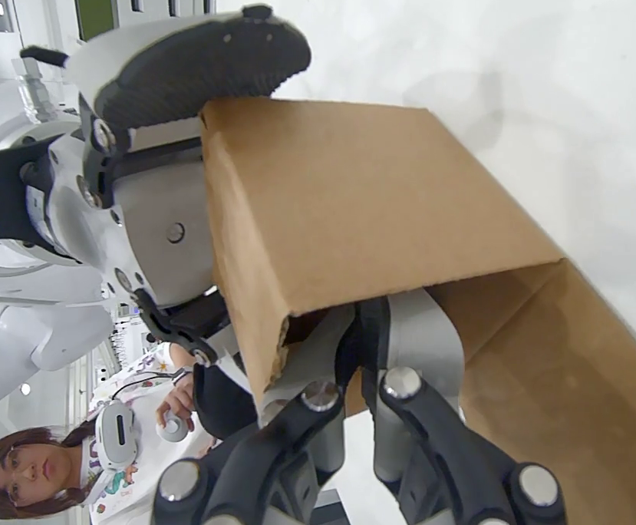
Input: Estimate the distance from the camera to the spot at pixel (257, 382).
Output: 10.6cm.
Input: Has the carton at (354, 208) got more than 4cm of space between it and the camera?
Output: Yep.
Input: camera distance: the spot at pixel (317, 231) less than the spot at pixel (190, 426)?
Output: Yep.
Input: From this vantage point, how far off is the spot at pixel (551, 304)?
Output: 9.7cm.
